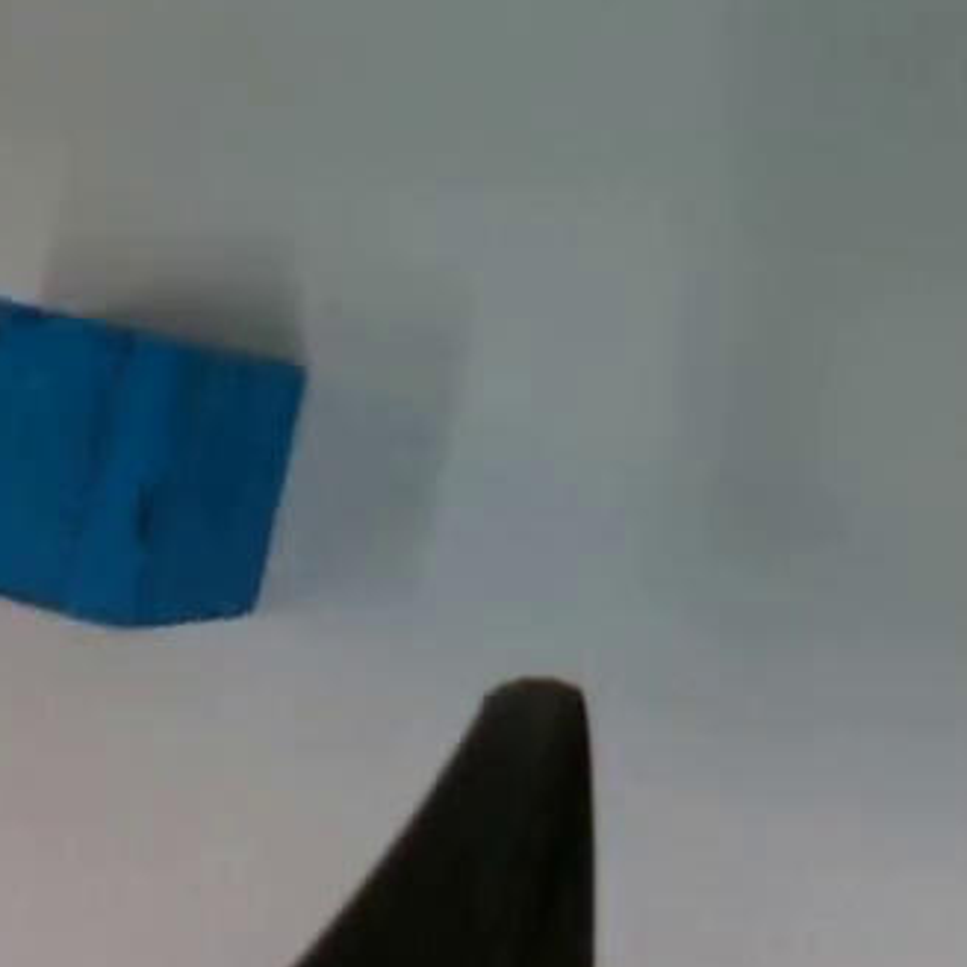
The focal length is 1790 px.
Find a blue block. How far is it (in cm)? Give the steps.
Location: (86, 470)
Opposite edges: (57, 611), (118, 328)
Size in pixels = √((118 − 57)² + (611 − 328)²) = 289 px
Physical size ≈ 4.8 cm
Depth = focal length × physical size / size in pixels = 1790 × 4.8 / 289 = 29.7 cm
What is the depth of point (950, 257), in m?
0.333
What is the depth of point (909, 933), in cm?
31.6
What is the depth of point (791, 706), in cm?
32.5
